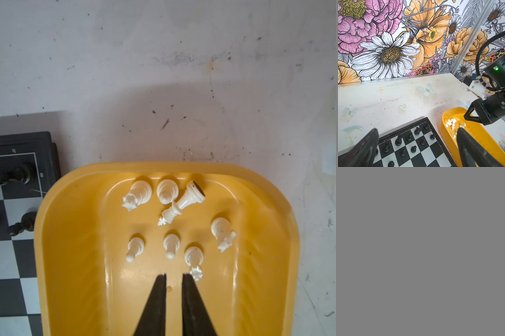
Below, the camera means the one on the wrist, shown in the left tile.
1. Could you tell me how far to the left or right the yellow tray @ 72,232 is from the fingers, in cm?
Looks like 7.7 cm to the left.
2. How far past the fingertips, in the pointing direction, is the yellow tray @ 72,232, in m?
0.052 m along the approach axis.
